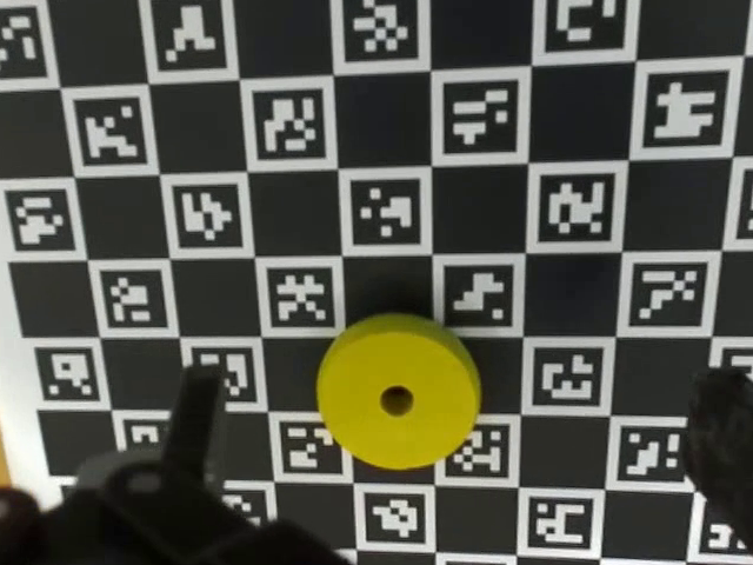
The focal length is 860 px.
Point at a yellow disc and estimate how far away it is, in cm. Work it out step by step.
Position in the image: (400, 381)
Edges: (317, 391), (479, 391)
Size in pixels = 479 - 317 = 162 px
Actual size ≈ 3.6 cm
Depth = focal length × actual size / size in pixels = 860 × 3.6 / 162 = 19.1 cm
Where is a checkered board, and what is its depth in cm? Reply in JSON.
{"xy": [473, 87], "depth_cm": 17.5}
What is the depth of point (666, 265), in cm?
18.3
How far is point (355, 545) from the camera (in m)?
0.22
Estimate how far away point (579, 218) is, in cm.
18.2
